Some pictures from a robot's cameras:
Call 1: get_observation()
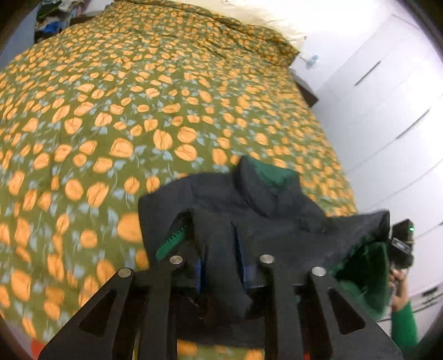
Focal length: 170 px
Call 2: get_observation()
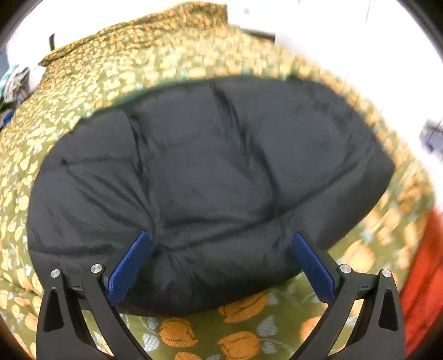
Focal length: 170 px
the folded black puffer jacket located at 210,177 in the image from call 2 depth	6.1 inches
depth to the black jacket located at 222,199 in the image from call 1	12.4 inches
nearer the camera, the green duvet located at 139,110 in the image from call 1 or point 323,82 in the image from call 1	the green duvet located at 139,110 in the image from call 1
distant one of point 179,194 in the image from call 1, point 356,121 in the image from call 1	point 356,121 in the image from call 1
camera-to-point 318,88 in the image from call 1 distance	65.6 inches
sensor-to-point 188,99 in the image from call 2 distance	7.5 inches
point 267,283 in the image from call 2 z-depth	5.0 inches
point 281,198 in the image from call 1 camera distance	13.6 inches
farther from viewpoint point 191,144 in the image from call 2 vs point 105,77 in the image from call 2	point 105,77 in the image from call 2
